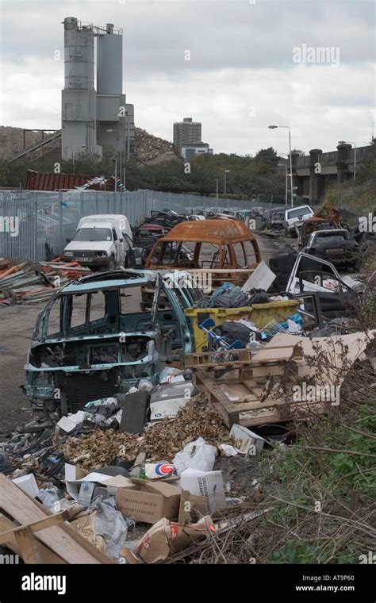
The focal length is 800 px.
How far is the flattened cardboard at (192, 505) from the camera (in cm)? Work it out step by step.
Endpoints: (185, 491), (185, 524)
True size ~ 26.2 cm
Apparent size = 524 - 491 = 33 px
Distance = focal length * true size / apparent size = 800 * 26.2 / 33 = 635.2 cm
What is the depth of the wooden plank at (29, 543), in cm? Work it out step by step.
Endpoints: (22, 526), (32, 563)
True size ~ 24.5 cm
Apparent size = sqrt((32 - 22)**2 + (563 - 526)**2) = 38 px
Distance = focal length * true size / apparent size = 800 * 24.5 / 38 = 515.8 cm
